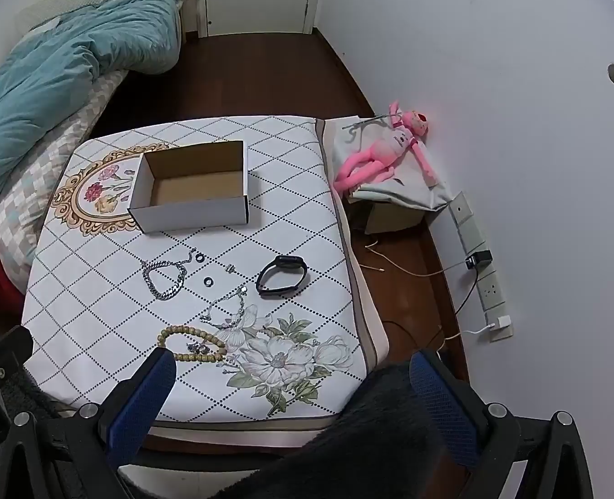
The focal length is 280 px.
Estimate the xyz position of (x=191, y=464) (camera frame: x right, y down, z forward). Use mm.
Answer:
(-162, 303, 285)

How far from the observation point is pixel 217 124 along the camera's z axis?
1.759 feet

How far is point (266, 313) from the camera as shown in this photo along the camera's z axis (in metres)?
0.374

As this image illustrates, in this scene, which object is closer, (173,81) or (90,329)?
(90,329)

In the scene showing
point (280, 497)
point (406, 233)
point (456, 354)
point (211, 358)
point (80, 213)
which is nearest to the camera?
point (280, 497)

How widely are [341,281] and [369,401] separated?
0.178m

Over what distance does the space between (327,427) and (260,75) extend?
1.711 metres

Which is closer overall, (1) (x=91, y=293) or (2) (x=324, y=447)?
(2) (x=324, y=447)

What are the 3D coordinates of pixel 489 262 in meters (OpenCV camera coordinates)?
(0.496, 0.025, 0.642)

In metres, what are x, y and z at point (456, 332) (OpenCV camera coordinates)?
(0.496, 0.261, 0.797)

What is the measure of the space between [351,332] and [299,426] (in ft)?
0.501

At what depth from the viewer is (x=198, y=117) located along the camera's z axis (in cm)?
117.8

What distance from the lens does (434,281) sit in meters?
0.910

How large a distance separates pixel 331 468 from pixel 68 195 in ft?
2.133

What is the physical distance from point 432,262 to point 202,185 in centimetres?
79.8

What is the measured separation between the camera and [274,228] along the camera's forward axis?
437mm

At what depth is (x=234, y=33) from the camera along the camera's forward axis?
5.742 ft

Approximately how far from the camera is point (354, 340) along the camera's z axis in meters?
0.382

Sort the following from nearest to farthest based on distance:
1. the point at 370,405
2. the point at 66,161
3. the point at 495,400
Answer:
1. the point at 370,405
2. the point at 66,161
3. the point at 495,400

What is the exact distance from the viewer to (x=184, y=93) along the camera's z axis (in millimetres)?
1267

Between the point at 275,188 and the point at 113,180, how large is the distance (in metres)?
0.325

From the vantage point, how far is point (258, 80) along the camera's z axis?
1.388 metres

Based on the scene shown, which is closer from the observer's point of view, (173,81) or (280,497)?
(280,497)
